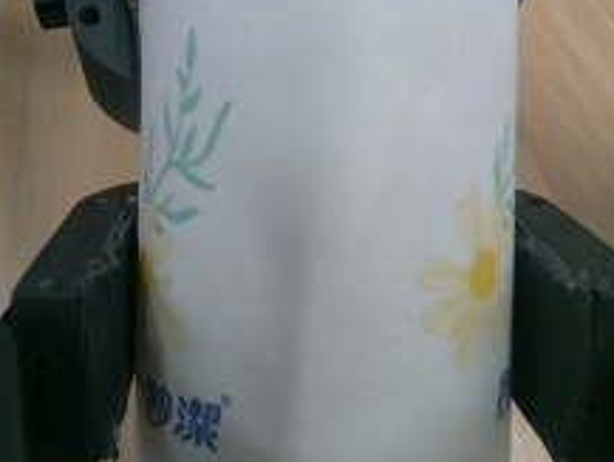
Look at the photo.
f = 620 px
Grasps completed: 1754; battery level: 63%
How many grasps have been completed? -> 1754 grasps
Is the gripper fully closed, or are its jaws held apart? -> Held apart, around an object
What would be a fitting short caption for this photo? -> Gripper holding a floral paper cup
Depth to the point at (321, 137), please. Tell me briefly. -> Its depth is about 7.1 centimeters.
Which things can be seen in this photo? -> A white cup with yellow flowers, green sprigs and blue characters, dark gripper jaws, and a light wood-look surface.
